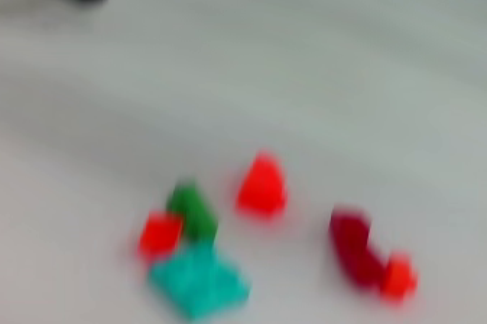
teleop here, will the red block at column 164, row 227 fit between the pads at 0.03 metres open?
Yes.

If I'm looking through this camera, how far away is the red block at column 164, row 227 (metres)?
I'd say 0.38 metres.

